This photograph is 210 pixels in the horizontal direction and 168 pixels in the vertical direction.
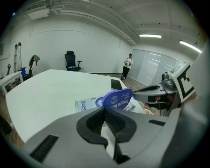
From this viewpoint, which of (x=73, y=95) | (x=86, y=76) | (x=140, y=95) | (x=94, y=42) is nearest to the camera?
(x=140, y=95)

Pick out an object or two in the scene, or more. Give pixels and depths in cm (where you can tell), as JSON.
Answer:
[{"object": "person", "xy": [127, 66], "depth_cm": 255.5}, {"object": "lid", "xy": [118, 99]}, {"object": "pack", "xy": [86, 104], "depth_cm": 15.5}, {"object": "office chair", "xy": [71, 62], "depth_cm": 180.3}]

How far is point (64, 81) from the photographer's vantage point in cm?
28.3

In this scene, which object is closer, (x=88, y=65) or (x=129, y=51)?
(x=88, y=65)

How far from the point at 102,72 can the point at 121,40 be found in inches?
102.76

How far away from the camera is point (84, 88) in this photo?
0.852 feet

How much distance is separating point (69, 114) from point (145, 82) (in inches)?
161.80

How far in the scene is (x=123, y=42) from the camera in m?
2.783

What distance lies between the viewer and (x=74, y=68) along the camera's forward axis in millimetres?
1766

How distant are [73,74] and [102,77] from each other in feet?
0.883

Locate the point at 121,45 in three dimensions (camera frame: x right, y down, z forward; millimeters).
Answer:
(1156, -2606, 2846)

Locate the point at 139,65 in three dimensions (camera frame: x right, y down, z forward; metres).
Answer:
(2.634, -1.320, 3.147)

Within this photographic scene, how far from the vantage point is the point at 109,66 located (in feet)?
10.529

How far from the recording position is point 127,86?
7.362 feet

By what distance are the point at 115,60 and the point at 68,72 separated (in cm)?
338.1

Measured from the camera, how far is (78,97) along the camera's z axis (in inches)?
7.55

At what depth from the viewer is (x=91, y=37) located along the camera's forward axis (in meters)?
1.841

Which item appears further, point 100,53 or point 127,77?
point 127,77
